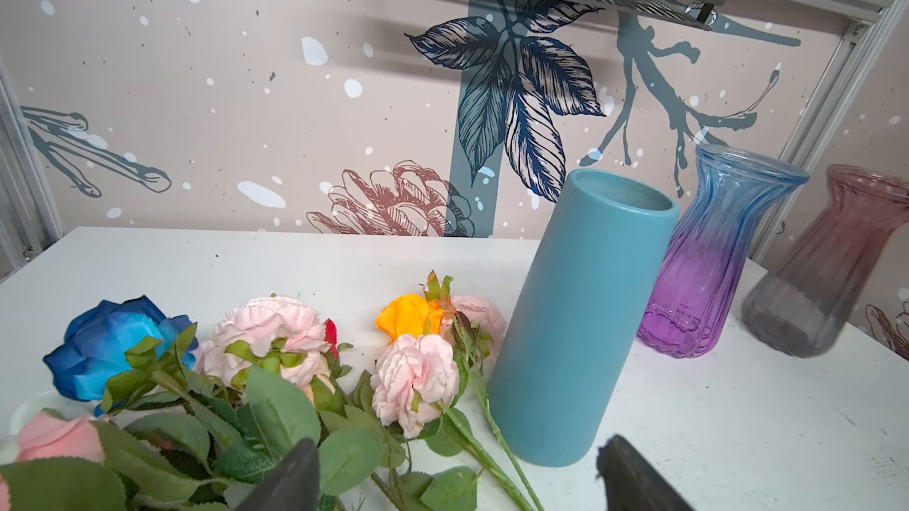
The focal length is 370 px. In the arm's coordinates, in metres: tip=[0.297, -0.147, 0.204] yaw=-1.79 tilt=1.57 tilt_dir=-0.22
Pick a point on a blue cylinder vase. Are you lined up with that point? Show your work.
Blue cylinder vase: pixel (608, 233)
Where the gripper would land, going straight down: below the picture
Error right in the picture ≈ 0.092 m
Error up in the picture ≈ 0.137 m
Picture right, in the arm's axes = (cos(yaw), sin(yaw)) = (cos(-1.79), sin(-1.79)) = (-0.217, -0.976)
Picture up, in the arm's axes = (-sin(yaw), cos(yaw)) = (0.976, -0.217)
Move = error right · picture right + error up · picture up = 0.092 · (-0.217, -0.976) + 0.137 · (0.976, -0.217) = (0.114, -0.120) m
Goal = tip + move = (0.297, -0.147) + (0.114, -0.120) = (0.411, -0.267) m
Length of the move = √(0.114² + (-0.120)²) = 0.166 m
Lined up (within 0.02 m)? 0.166 ≥ 0.02, so no
